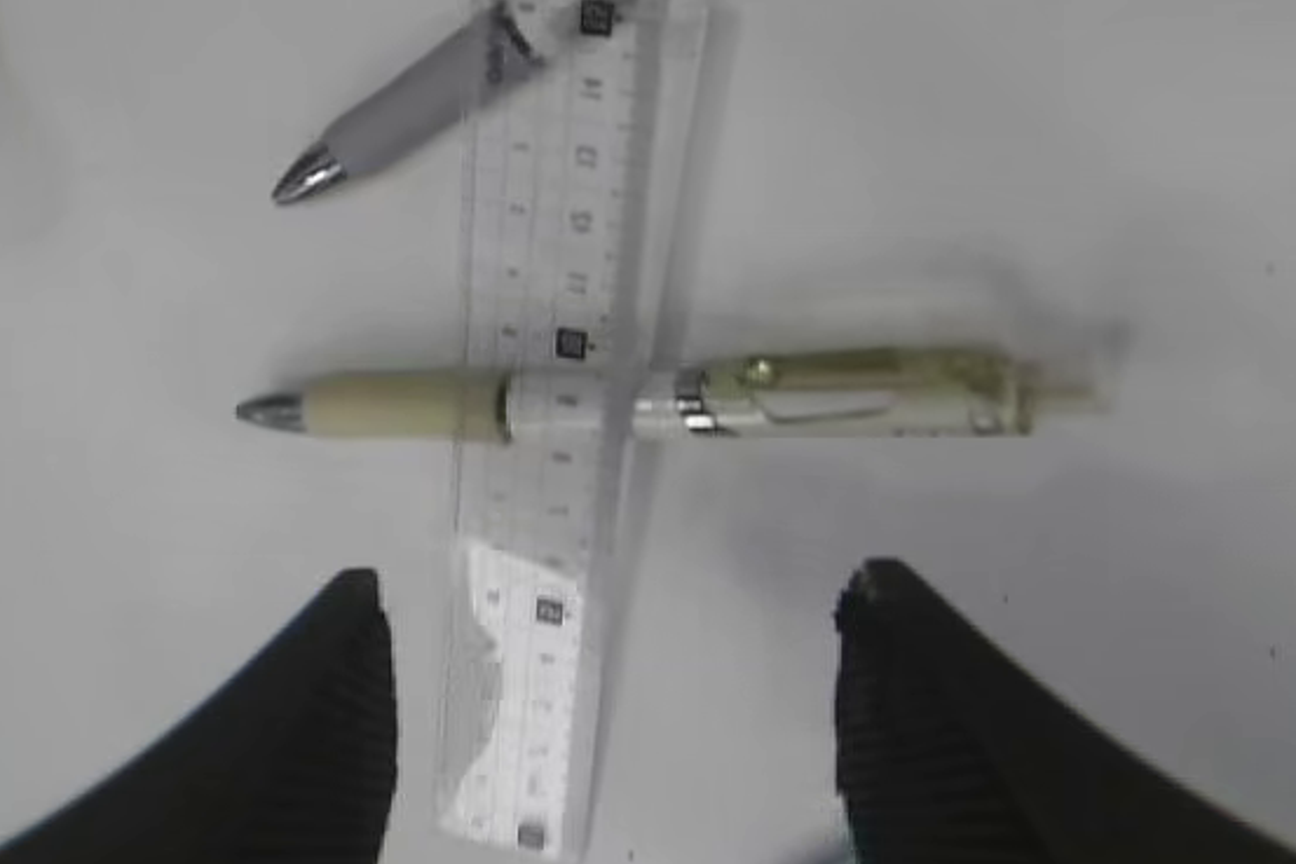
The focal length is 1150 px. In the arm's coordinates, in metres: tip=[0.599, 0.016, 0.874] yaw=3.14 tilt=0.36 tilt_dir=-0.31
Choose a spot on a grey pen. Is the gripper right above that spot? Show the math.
Grey pen: pixel (544, 29)
Spot straight below the gripper: (749, 379)
Error right in the picture ~ -0.038 m
Error up in the picture ~ 0.054 m
Picture right, in the arm's axes = (cos(yaw), sin(yaw)) = (cos(3.14), sin(3.14)) = (-1.000, 0.002)
Picture up, in the arm's axes = (-sin(yaw), cos(yaw)) = (-0.002, -1.000)
Move = error right * picture right + error up * picture up = -0.038 * (-1.000, 0.002) + 0.054 * (-0.002, -1.000) = (0.038, -0.054) m
Target = tip + move = (0.599, 0.016) + (0.038, -0.054) = (0.637, -0.038) m
Length of the move = sqrt(0.038**2 + (-0.054)**2) = 0.066 m
Lined up (within 0.02 m)? 0.066 >= 0.02, so no
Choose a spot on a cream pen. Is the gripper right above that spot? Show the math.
Cream pen: pixel (664, 401)
Spot straight below the gripper: (749, 379)
Error right in the picture ~ -0.015 m
Error up in the picture ~ -0.006 m
Picture right, in the arm's axes = (cos(yaw), sin(yaw)) = (cos(3.14), sin(3.14)) = (-1.000, 0.002)
Picture up, in the arm's axes = (-sin(yaw), cos(yaw)) = (-0.002, -1.000)
Move = error right * picture right + error up * picture up = -0.015 * (-1.000, 0.002) + (-0.006) * (-0.002, -1.000) = (0.015, 0.006) m
Target = tip + move = (0.599, 0.016) + (0.015, 0.006) = (0.614, 0.022) m
Length of the move = sqrt(0.015**2 + 0.006**2) = 0.016 m
Lined up (within 0.02 m)? 0.016 < 0.02, so yes
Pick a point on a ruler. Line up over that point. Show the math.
Ruler: pixel (558, 544)
Spot straight below the gripper: (749, 379)
Error right in the picture ~ -0.034 m
Error up in the picture ~ -0.035 m
Picture right, in the arm's axes = (cos(yaw), sin(yaw)) = (cos(3.14), sin(3.14)) = (-1.000, 0.002)
Picture up, in the arm's axes = (-sin(yaw), cos(yaw)) = (-0.002, -1.000)
Move = error right * picture right + error up * picture up = -0.034 * (-1.000, 0.002) + (-0.035) * (-0.002, -1.000) = (0.034, 0.035) m
Target = tip + move = (0.599, 0.016) + (0.034, 0.035) = (0.633, 0.051) m
Length of the move = sqrt(0.034**2 + 0.035**2) = 0.049 m
Already lined up (within 0.02 m)? 0.049 >= 0.02, so no
